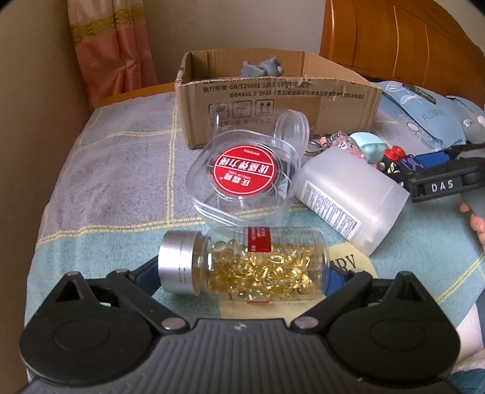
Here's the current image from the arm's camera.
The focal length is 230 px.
Please report the distance between the lens and the wooden headboard. Answer in cm. Tell me briefly. -> 63.1 cm.
I'd like to know the width of the red label at (245, 170). Answer in cm. Tell me briefly. -> About 4.3 cm.
So how far away from us is the red label at (245, 170) in this picture? Answer in cm. Tell me briefly. -> It's roughly 15.2 cm from the lens.
